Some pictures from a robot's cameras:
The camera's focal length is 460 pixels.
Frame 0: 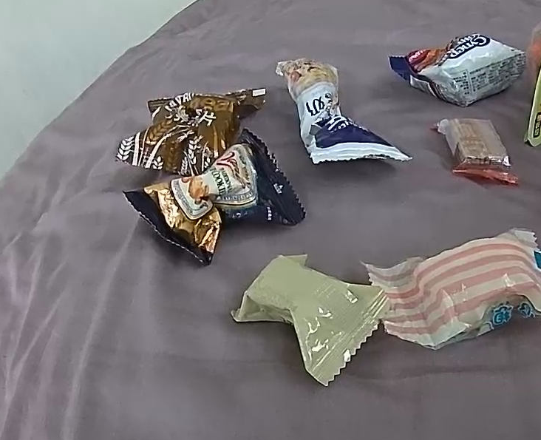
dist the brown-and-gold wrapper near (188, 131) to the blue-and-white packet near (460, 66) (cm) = 16.2
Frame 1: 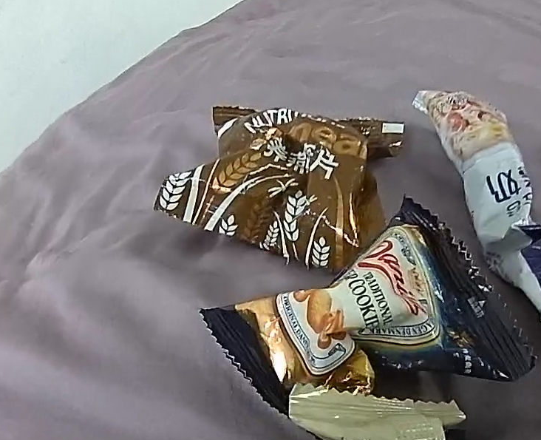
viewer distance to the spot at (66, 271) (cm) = 18.2
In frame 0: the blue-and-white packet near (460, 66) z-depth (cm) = 24.7
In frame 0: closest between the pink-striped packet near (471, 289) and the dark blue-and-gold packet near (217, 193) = pink-striped packet
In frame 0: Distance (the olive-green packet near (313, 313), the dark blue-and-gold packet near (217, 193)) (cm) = 7.6
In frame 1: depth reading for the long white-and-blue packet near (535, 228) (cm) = 12.5
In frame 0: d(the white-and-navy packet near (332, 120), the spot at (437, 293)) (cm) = 12.2
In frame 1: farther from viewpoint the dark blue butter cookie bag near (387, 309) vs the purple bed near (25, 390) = purple bed
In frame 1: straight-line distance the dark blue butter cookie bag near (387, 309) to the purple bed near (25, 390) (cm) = 12.5
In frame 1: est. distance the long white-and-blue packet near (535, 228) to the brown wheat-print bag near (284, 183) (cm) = 8.7
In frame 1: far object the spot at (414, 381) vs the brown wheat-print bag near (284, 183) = brown wheat-print bag near (284, 183)
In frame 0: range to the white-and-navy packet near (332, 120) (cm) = 23.4
